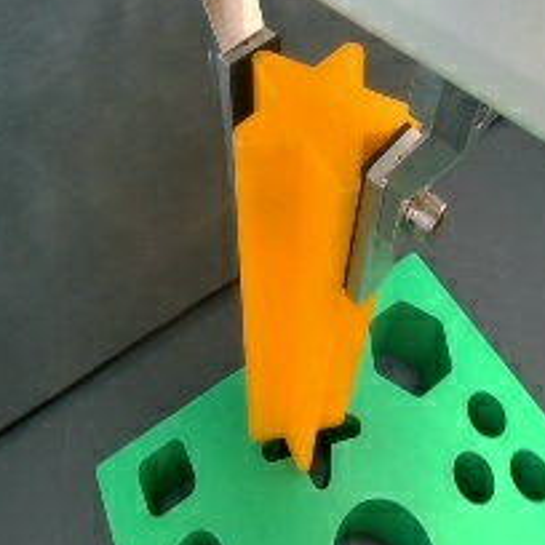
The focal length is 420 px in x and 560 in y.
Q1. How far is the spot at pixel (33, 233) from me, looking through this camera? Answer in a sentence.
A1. The spot at pixel (33, 233) sits 281 mm from the camera.

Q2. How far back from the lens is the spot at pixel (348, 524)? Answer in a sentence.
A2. The distance between the camera and the spot at pixel (348, 524) comes out to 230 mm.

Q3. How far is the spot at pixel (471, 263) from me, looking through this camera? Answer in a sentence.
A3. The distance between the lens and the spot at pixel (471, 263) is 359 mm.

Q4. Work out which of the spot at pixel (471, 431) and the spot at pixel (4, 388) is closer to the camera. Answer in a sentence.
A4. Of the spot at pixel (471, 431) and the spot at pixel (4, 388), the lower depth value goes to the spot at pixel (471, 431).

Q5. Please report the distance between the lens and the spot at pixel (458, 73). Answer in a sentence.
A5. The spot at pixel (458, 73) sits 76 mm from the camera.

